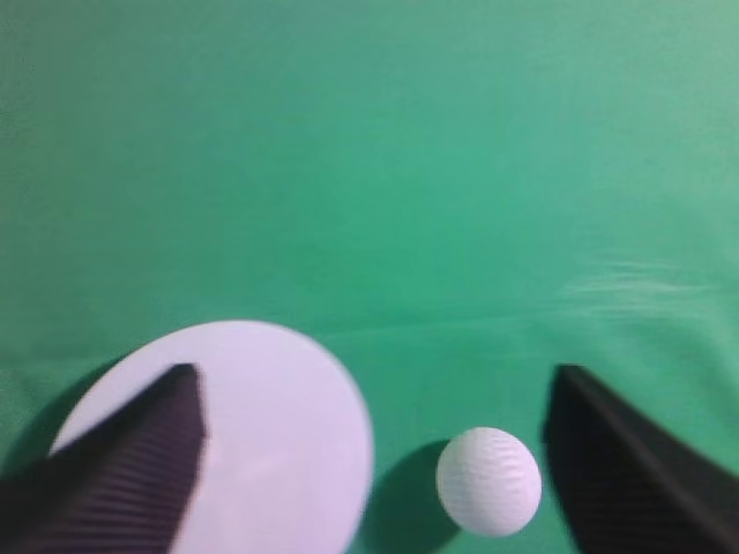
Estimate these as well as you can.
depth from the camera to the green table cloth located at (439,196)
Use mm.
About 233 mm.

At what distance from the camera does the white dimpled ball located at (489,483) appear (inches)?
About 8.1 in.

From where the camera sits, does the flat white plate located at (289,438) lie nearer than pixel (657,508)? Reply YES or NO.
NO.

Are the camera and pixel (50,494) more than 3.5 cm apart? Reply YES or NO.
YES.

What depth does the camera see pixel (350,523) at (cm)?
About 22.0 cm.

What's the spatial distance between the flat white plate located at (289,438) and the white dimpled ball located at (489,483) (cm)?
About 7.5 cm.

